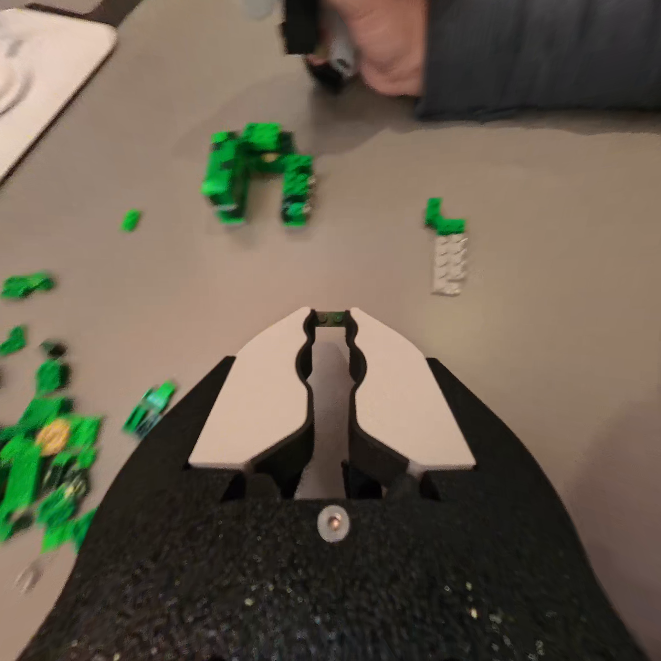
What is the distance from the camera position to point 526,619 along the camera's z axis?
1.56 inches

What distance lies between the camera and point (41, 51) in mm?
270

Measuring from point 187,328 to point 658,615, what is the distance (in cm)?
28.2

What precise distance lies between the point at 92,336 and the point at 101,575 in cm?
18.8

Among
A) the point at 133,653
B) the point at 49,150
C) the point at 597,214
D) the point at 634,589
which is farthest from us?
the point at 49,150

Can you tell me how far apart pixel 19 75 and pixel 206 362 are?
0.337 metres

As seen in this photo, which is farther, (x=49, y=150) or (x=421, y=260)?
(x=49, y=150)

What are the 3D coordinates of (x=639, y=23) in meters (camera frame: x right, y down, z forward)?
(0.181, -0.180, 0.163)

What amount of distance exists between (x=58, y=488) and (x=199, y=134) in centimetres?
26.6

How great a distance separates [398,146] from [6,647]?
0.376 m

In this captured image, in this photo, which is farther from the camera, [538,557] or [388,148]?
[388,148]

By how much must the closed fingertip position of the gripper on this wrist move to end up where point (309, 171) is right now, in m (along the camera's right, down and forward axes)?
(-0.015, -0.105, 0.054)

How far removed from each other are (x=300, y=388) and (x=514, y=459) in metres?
0.056

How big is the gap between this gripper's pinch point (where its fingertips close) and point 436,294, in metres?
0.076

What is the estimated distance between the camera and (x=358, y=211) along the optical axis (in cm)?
19.9

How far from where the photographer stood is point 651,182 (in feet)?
0.616

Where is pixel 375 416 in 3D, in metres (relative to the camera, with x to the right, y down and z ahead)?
(0.012, 0.023, 0.074)

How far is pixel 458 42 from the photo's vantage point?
177 mm

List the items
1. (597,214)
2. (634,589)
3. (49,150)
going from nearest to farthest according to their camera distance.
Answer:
(634,589) < (597,214) < (49,150)

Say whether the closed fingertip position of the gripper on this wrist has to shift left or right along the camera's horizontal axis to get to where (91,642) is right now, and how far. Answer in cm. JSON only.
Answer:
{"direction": "left", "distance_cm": 3.3}

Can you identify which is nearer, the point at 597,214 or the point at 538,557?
the point at 538,557

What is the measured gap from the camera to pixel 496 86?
0.193m

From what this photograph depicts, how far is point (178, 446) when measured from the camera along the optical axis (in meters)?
0.066

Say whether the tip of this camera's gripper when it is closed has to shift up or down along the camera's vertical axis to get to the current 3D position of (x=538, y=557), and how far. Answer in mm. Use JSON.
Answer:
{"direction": "down", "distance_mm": 49}

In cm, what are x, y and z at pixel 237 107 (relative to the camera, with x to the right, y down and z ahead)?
(-7.9, -19.0, 23.6)

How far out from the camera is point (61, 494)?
15.4cm

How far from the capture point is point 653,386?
15.3 cm
